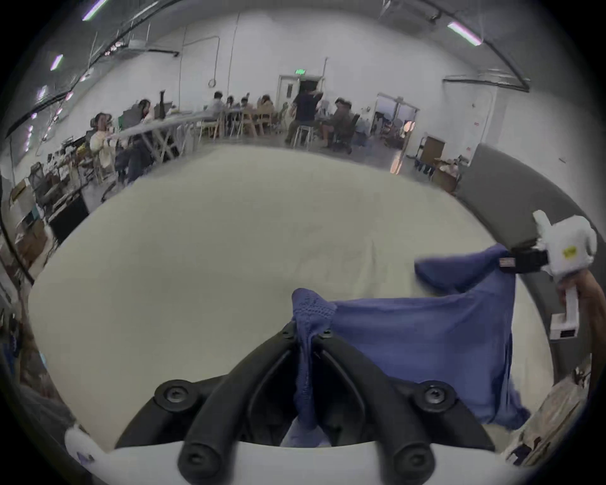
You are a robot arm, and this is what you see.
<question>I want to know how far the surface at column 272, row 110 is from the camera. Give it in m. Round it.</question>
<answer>4.31</answer>
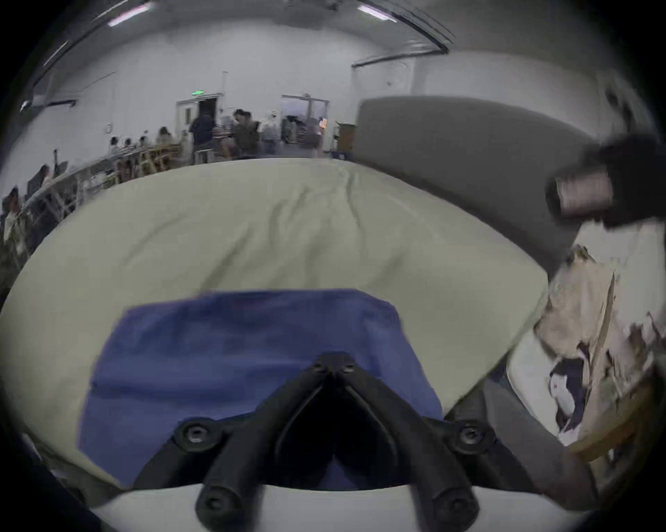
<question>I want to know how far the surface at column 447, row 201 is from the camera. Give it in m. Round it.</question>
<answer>0.75</answer>
